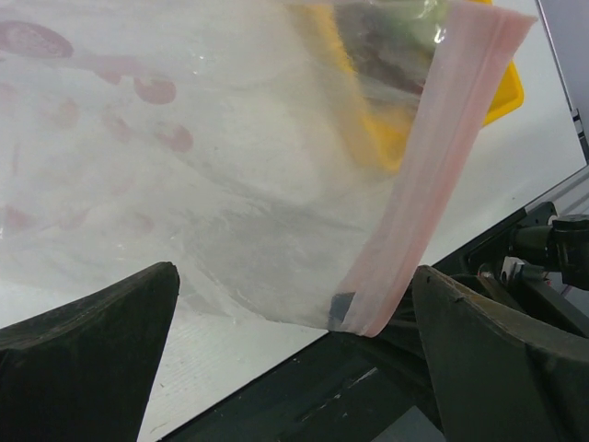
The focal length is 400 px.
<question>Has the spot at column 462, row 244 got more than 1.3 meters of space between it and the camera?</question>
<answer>No</answer>
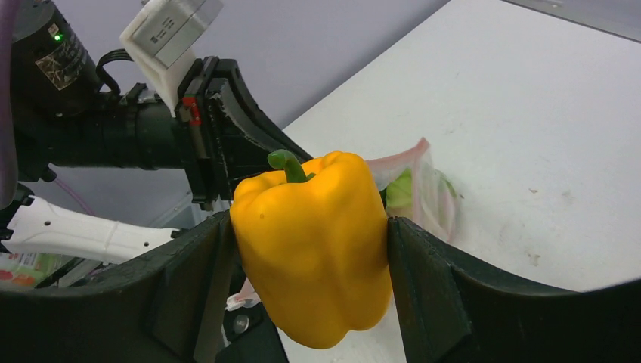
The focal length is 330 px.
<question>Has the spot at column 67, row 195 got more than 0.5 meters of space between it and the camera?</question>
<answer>Yes</answer>
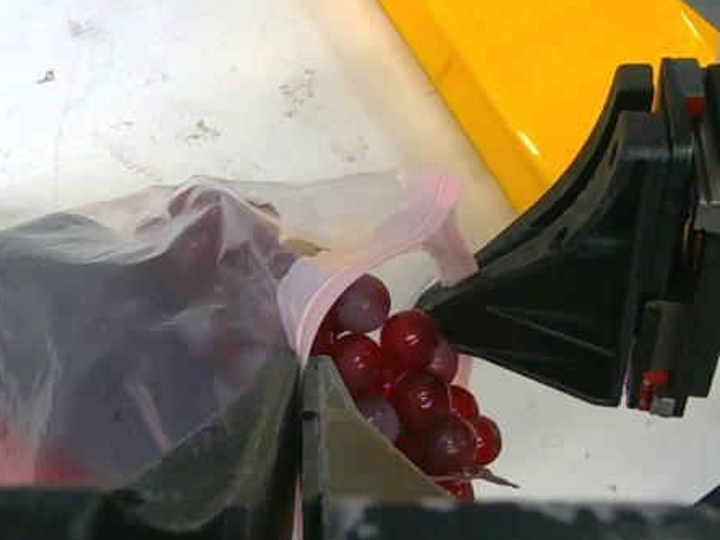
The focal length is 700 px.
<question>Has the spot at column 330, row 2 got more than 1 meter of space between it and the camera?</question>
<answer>No</answer>
